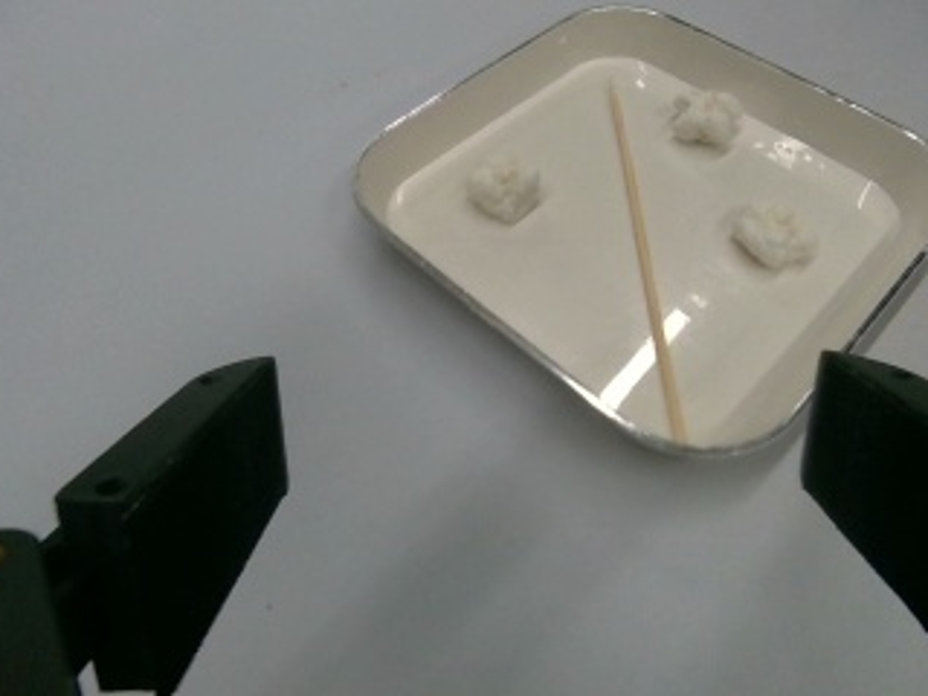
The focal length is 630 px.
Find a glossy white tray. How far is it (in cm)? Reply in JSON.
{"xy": [543, 274], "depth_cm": 19.6}
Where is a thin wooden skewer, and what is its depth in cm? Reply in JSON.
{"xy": [616, 108], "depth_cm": 23.7}
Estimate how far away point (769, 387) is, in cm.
17.4
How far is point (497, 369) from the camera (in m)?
0.180
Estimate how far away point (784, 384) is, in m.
0.173
